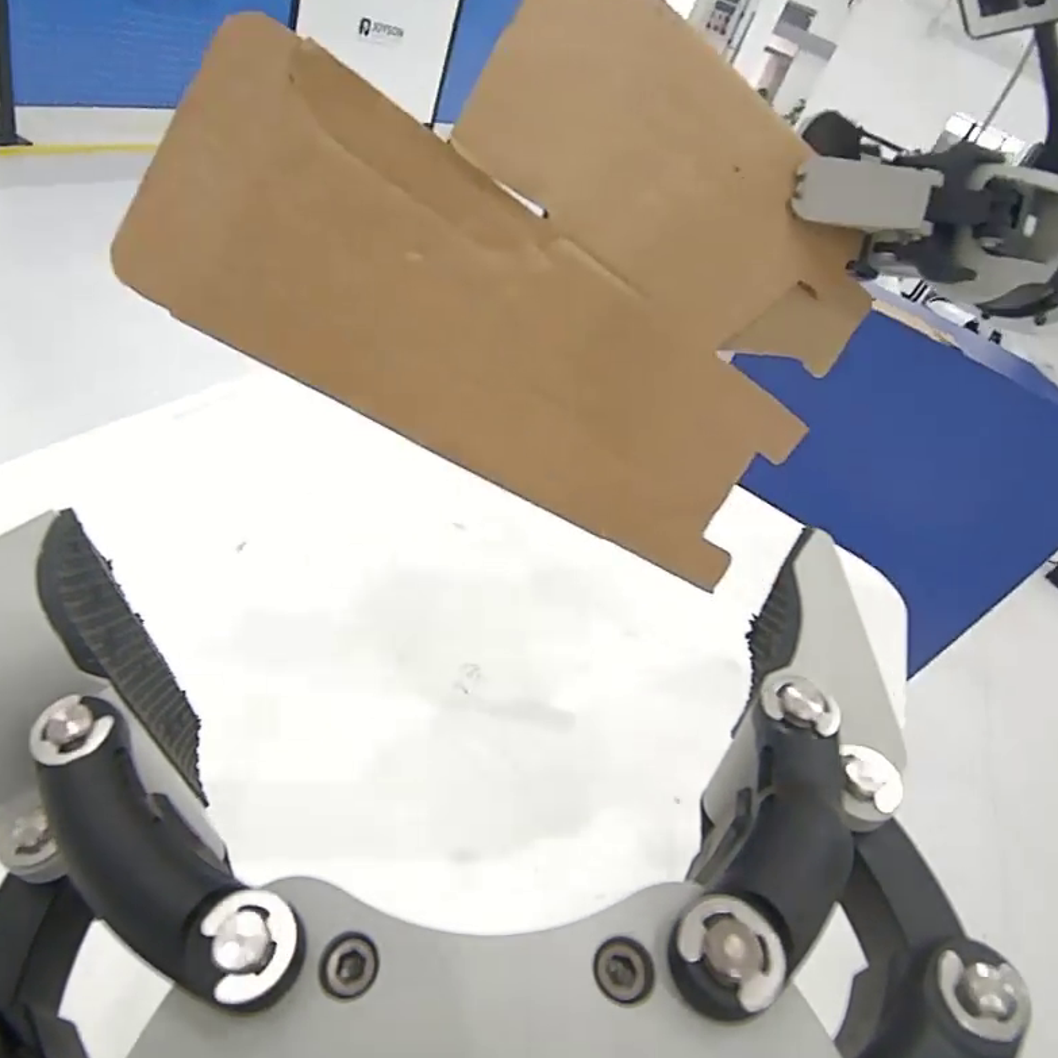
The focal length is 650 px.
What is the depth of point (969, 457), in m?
1.008
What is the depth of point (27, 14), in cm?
232.0
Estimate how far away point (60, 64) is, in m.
2.518
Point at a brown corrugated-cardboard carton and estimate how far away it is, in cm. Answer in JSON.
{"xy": [303, 220], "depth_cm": 17.2}
